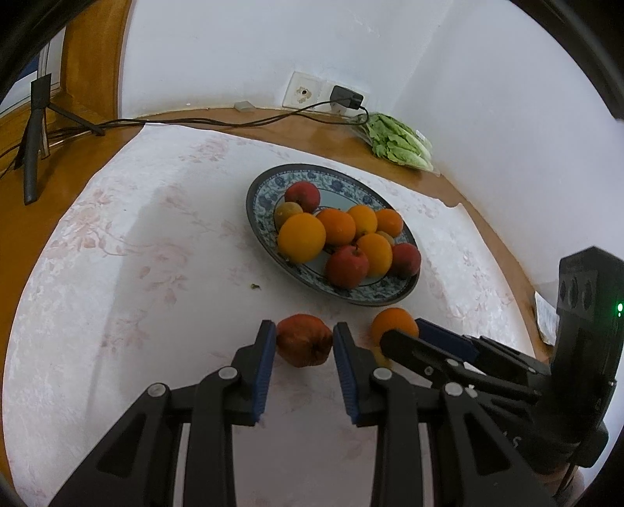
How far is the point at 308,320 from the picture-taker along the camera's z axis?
4.85 inches

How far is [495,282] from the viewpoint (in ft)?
0.980

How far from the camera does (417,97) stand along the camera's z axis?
538 mm

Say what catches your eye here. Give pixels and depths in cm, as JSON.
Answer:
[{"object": "wrinkled red apple", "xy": [303, 340], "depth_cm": 11.7}, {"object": "blue patterned plate", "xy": [269, 183], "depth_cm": 21.6}]

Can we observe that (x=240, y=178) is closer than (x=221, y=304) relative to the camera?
No

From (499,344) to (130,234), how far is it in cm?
30.5

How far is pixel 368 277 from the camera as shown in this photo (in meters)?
0.196

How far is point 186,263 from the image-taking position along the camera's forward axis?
15.2 centimetres

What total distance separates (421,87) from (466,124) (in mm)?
183

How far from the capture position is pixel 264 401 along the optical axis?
0.077 metres

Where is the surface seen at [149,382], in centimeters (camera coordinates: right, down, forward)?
(-8.4, 6.3, 10.1)

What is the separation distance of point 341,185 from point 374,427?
0.243m

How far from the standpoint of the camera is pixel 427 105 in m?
0.526

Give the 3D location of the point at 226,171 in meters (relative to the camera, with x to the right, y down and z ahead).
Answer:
(-0.080, -0.100, 0.228)

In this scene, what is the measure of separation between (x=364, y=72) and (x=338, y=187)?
0.458 metres

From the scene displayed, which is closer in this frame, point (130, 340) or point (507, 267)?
point (130, 340)

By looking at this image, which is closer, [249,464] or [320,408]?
[249,464]

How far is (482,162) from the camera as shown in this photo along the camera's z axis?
0.475 meters
